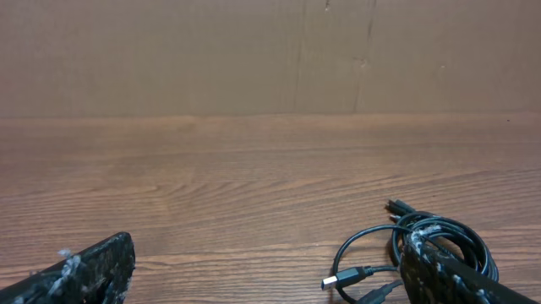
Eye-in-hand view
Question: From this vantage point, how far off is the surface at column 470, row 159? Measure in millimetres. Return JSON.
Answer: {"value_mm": 478}

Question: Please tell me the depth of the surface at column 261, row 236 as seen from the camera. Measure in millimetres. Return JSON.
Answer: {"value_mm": 313}

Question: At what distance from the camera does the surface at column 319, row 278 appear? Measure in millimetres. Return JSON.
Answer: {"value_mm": 271}

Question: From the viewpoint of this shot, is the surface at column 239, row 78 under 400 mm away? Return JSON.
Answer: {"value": false}

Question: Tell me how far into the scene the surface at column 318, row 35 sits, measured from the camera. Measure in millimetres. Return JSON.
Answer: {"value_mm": 552}

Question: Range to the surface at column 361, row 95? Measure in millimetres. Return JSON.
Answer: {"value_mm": 631}

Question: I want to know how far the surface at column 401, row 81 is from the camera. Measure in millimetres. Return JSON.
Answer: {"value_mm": 629}

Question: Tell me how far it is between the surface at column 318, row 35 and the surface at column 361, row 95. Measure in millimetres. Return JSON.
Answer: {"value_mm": 173}

